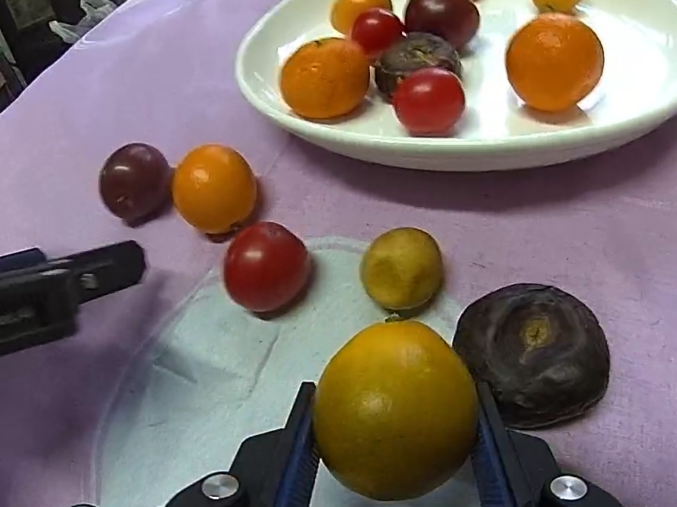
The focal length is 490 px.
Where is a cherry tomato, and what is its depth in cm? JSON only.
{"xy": [430, 95], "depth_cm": 18.9}
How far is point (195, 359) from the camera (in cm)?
16.9
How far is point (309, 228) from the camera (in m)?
0.196
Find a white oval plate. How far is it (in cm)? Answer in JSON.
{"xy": [653, 41], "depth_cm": 22.4}
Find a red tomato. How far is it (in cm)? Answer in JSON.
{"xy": [265, 261], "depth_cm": 16.0}
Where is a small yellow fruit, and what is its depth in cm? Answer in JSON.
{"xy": [400, 268], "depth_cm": 15.2}
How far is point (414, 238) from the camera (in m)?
0.156
